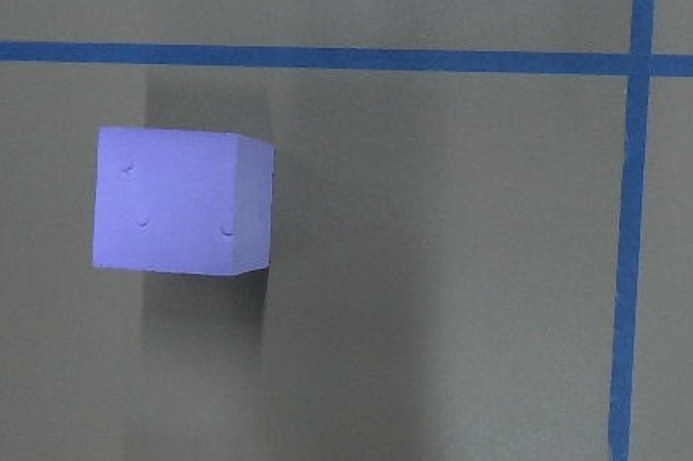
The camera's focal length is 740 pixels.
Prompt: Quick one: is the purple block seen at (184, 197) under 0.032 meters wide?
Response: No

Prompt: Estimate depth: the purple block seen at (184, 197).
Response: Approximately 31.1 centimeters

